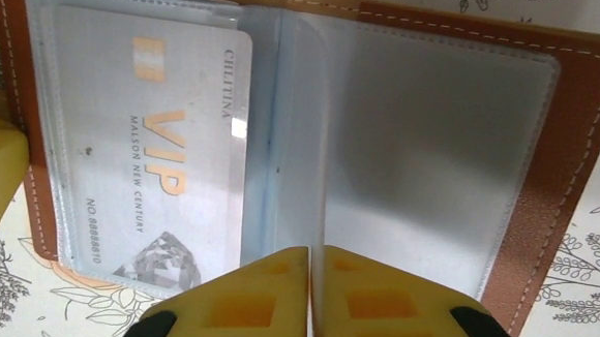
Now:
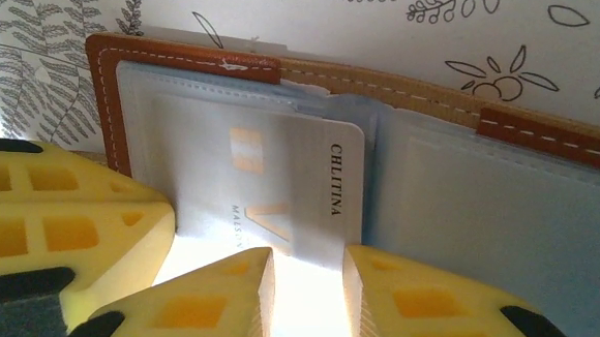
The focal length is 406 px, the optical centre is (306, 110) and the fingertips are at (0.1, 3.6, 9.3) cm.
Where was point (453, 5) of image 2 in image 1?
out of view
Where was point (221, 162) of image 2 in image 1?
[123, 73]
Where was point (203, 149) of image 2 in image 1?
[106, 61]
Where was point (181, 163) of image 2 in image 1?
[85, 78]
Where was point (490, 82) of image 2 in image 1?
out of view
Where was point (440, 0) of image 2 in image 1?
out of view
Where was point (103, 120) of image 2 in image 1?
[3, 44]
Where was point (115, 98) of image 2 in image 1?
[20, 19]
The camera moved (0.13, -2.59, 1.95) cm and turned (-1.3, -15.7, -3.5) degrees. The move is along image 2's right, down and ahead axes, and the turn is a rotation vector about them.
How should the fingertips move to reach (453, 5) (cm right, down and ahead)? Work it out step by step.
Same point in image 1: out of view, so can't triangulate
Depth ≈ 7.5 cm
Right of the camera = (x - centre x) * depth / focal length = (453 - 306) * 7.5 / 406 = 2.7 cm
Down from the camera = (y - centre y) * depth / focal length = (5 - 110) * 7.5 / 406 = -1.9 cm
Offset = (right, down, depth) - fingertips = (2.7, -1.9, 7.5) - (0.1, 3.6, 9.3) = (2.6, -5.5, -1.8) cm
Would the fingertips close on that exact spot? no
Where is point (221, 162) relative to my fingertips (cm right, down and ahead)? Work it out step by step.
Same point in image 1: (123, 73)
Lens distortion: small
Without the rotation = (123, 73) rotated by (1.3, 15.7, 3.5) degrees = (247, 60)
Shift in y = 60 - 162 = -102 px
Pixels from centre = 60 - 110 = -50 px
Depth = (focal length * move down - pixels from centre * move ahead) / shift = (406 * (-2.59) - (-50) * 1.95) / (-102) = (-1051.54 - (-97.5)) / (-102) = -954.04 / (-102) = 9.4 cm
Right of the camera = (x - centre x) * depth / focal length = (221 - 306) * 9.4 / 406 = -2.0 cm
Down from the camera = (y - centre y) * depth / focal length = (162 - 110) * 9.4 / 406 = 1.2 cm
Offset = (right, down, depth) - fingertips = (-2.0, 1.2, 9.4) - (0.1, 3.6, 9.3) = (-2.1, -2.4, 0.1) cm
Would the fingertips close on that exact spot? no
